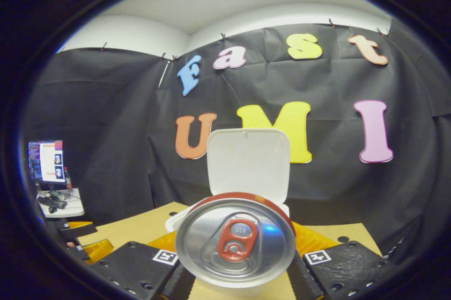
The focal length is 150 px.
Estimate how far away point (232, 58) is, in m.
0.770
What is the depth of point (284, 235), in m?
0.075
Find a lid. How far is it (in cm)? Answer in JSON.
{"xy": [247, 165], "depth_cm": 32.1}
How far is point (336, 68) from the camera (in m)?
0.511
